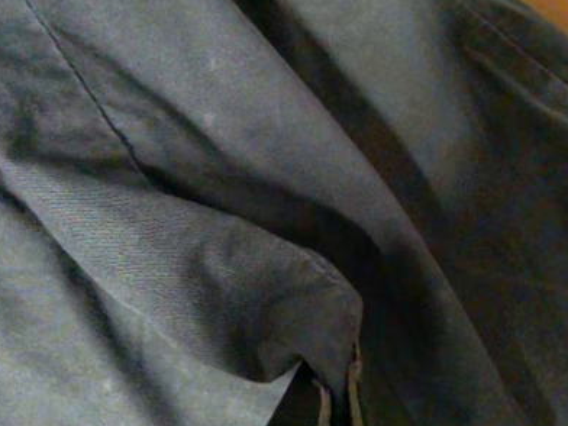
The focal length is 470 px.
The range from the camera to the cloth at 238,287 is 13 centimetres.
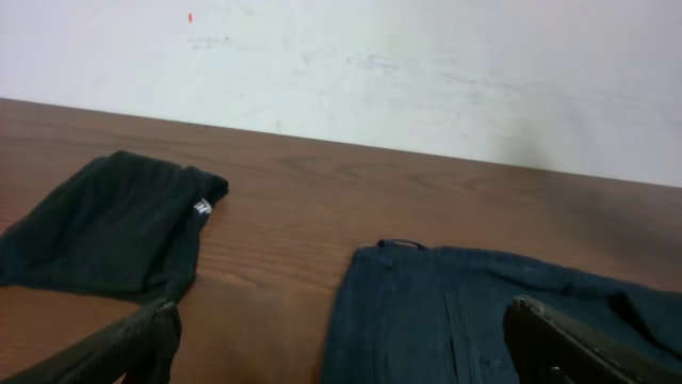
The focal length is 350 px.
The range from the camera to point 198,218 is 36 centimetres.
